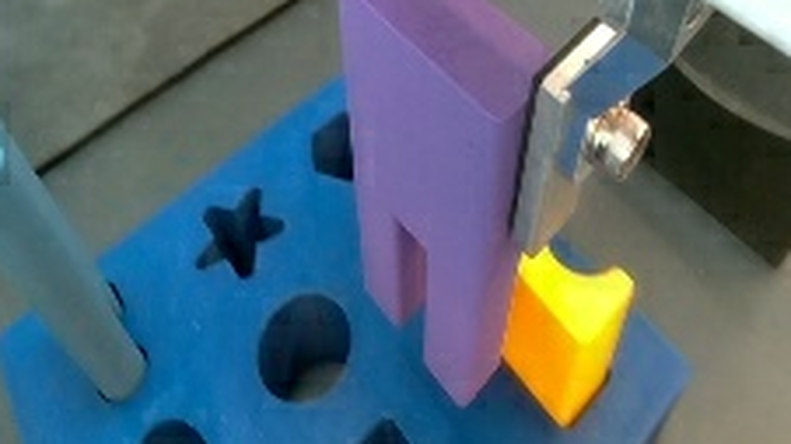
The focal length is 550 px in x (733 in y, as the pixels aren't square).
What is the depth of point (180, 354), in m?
0.25
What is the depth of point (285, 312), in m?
0.26
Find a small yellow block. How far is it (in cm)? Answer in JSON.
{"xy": [565, 330], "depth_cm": 18.9}
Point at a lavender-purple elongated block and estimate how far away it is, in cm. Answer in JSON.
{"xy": [439, 78], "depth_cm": 12.1}
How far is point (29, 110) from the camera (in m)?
0.37
